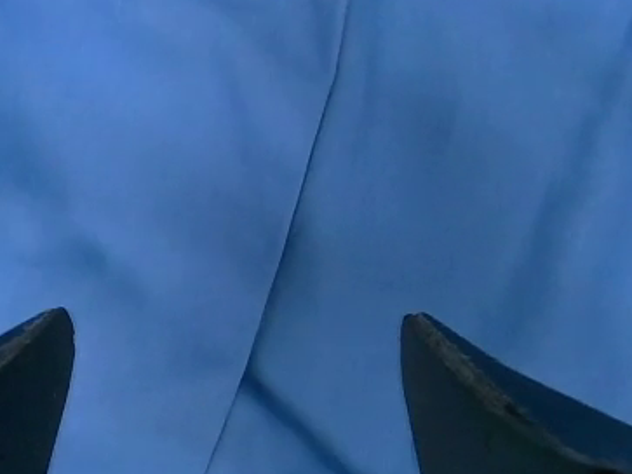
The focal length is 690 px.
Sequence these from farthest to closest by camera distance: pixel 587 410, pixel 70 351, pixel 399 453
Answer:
pixel 399 453 → pixel 70 351 → pixel 587 410

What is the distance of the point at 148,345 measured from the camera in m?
0.228

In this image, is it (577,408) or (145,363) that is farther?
(145,363)

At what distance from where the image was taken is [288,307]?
0.227 meters

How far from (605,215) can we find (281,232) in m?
0.099

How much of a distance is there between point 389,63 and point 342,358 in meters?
0.095

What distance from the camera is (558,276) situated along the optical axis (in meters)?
0.220

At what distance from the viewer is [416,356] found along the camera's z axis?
13.9 cm

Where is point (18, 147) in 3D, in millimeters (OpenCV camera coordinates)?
(-97, -29, 217)

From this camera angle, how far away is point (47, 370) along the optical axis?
0.419ft

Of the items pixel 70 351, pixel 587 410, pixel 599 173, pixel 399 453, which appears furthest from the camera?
pixel 399 453

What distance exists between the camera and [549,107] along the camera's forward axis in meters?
0.210

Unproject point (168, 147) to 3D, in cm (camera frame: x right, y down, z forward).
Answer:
(-4.8, -2.9, 21.8)

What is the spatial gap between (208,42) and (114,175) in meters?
0.052

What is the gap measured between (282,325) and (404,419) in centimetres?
5.2

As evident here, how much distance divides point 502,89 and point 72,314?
6.06 inches

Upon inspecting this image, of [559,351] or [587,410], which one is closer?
[587,410]

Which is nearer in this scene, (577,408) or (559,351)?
(577,408)

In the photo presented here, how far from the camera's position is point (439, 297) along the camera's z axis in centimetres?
22.3

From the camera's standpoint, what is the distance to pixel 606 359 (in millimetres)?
225

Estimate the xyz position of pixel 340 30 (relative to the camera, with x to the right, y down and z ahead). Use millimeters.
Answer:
(7, -62, 207)

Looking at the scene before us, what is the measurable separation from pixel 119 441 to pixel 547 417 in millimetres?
183

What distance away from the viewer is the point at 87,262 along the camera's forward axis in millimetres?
223
